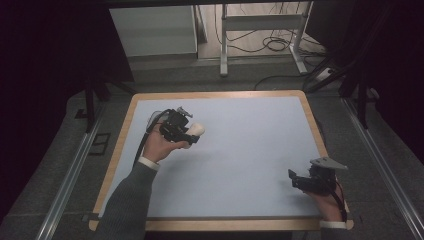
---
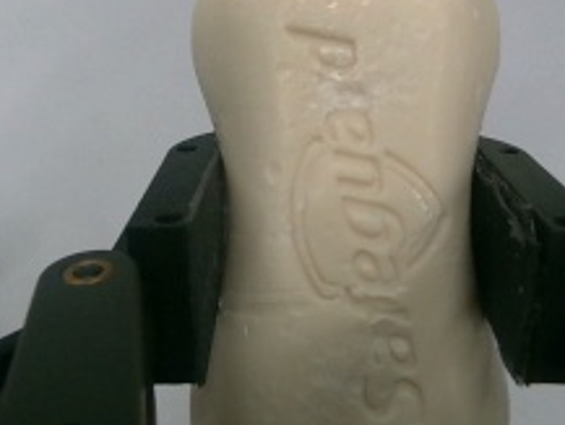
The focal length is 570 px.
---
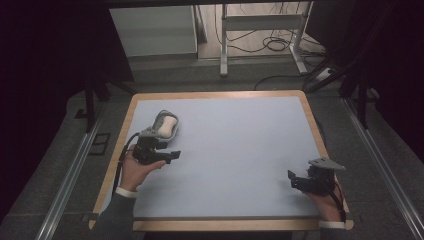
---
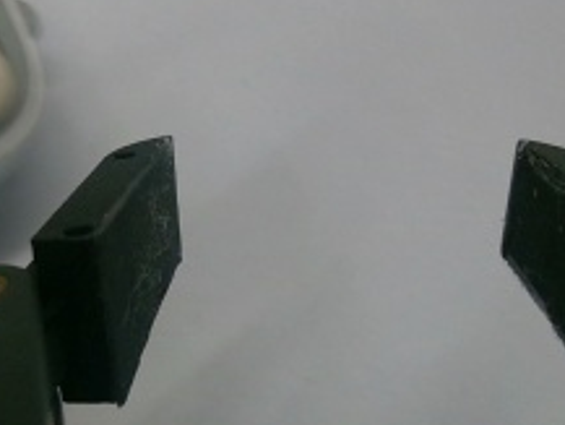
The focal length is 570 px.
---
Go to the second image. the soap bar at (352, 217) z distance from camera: 7.5 cm
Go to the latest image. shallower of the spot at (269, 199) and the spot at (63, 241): the spot at (63, 241)
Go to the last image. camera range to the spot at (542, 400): 18.1 cm
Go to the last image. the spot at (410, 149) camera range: 21.6 cm
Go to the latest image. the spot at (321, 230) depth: 19.7 cm
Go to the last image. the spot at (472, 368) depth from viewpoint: 18.3 cm
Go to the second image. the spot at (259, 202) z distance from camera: 7.8 cm
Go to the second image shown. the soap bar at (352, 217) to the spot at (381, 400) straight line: 2.4 cm
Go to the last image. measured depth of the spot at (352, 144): 21.3 cm
